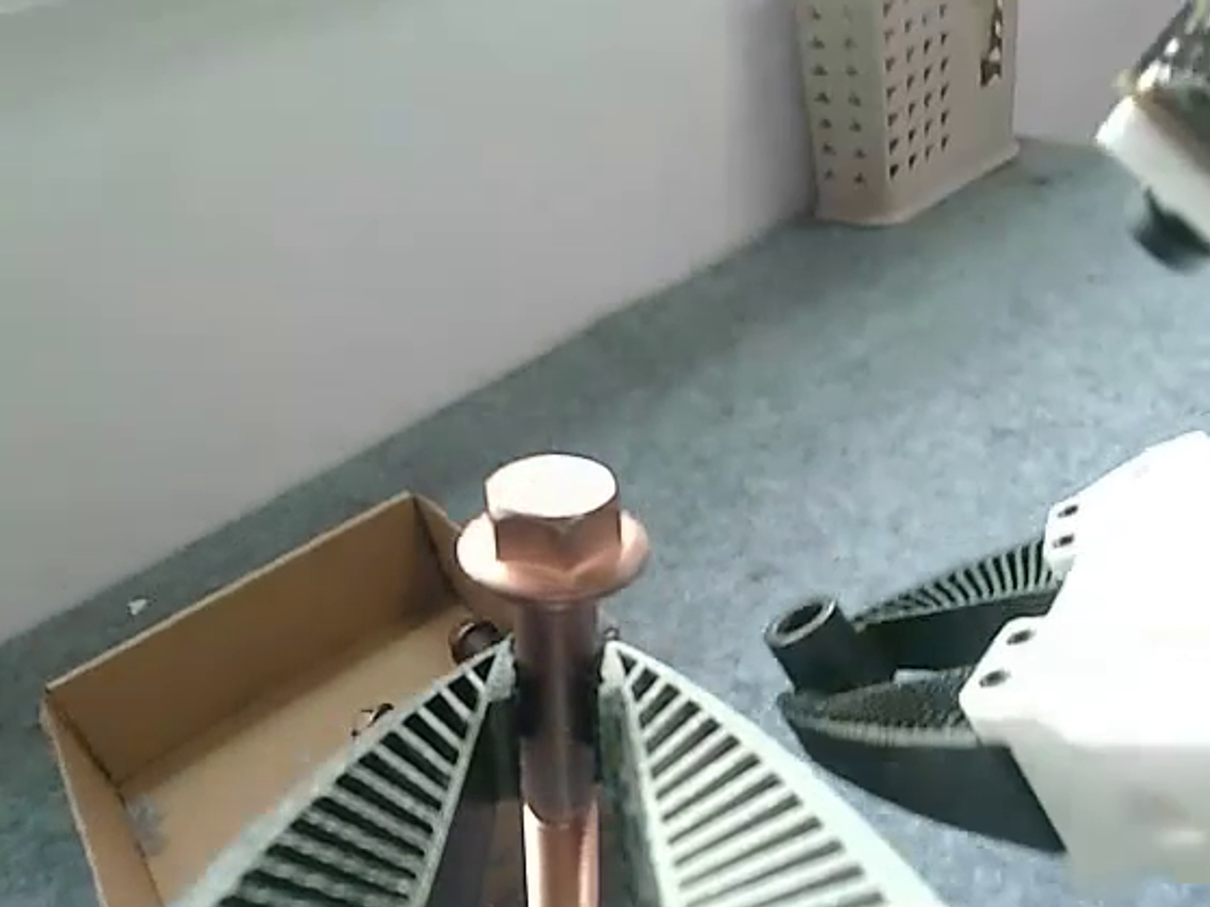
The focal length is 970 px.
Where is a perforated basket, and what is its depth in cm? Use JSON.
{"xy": [912, 96], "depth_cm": 58.5}
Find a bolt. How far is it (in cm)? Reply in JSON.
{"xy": [553, 717], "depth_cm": 11.7}
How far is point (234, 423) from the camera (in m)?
0.492
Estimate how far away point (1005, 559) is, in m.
0.207
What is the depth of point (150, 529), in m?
0.488
